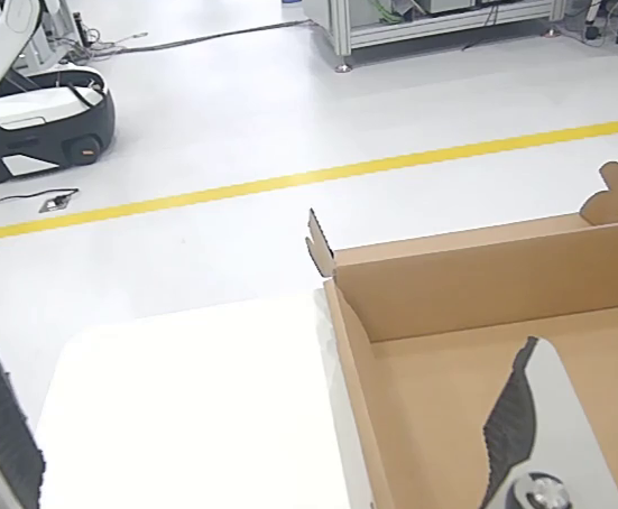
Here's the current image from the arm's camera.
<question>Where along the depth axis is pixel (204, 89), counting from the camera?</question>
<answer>It's roughly 3.06m from the lens.</answer>
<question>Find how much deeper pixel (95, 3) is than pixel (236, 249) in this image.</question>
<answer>About 3.46m.</answer>
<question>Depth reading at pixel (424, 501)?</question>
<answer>The camera is 0.30m from pixel (424, 501).</answer>
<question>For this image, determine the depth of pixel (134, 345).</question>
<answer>Close to 0.45m.</answer>
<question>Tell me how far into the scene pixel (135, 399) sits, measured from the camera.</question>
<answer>Roughly 0.40m from the viewpoint.</answer>
